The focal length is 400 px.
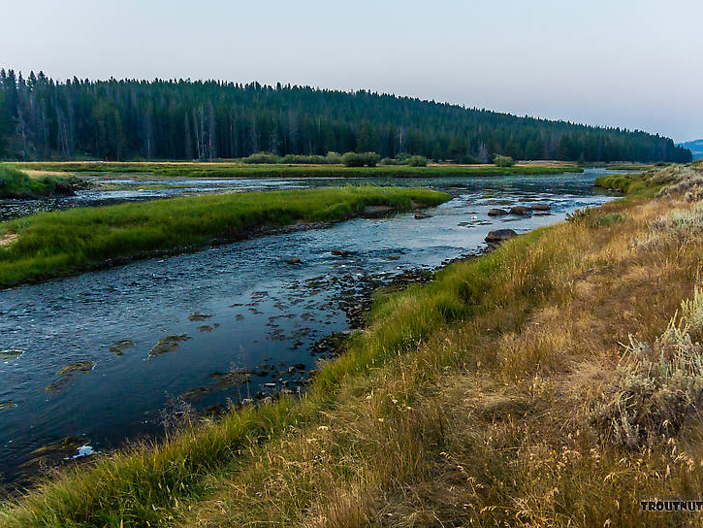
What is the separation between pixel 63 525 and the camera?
365 centimetres

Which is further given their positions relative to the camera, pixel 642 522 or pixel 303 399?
pixel 303 399

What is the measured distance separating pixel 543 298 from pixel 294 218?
21.2 m

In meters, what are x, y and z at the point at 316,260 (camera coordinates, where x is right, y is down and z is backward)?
(-1.50, -0.15, -17.51)

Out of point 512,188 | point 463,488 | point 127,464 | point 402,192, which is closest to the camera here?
point 463,488

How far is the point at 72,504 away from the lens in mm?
3882

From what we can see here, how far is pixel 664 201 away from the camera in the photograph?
18300mm

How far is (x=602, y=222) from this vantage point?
14.8 meters

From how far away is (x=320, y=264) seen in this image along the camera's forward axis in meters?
16.9

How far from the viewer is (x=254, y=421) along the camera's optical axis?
5.37 metres

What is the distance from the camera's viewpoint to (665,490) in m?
2.47

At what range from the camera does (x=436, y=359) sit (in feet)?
17.9

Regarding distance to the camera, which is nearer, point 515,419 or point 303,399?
point 515,419

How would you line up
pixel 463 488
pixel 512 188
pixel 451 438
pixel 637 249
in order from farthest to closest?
pixel 512 188
pixel 637 249
pixel 451 438
pixel 463 488

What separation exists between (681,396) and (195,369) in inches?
316

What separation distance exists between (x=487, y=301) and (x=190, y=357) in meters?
6.55

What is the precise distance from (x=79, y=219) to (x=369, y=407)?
20438 millimetres

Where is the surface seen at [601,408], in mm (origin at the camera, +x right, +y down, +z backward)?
(2172, 1248, -3407)

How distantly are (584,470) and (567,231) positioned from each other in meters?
13.1

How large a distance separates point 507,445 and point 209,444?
3407mm

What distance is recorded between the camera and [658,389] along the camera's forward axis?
3.39 m

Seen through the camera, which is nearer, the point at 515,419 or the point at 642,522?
the point at 642,522

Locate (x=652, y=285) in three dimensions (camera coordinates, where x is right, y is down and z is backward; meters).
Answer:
(4.83, 0.35, -6.28)
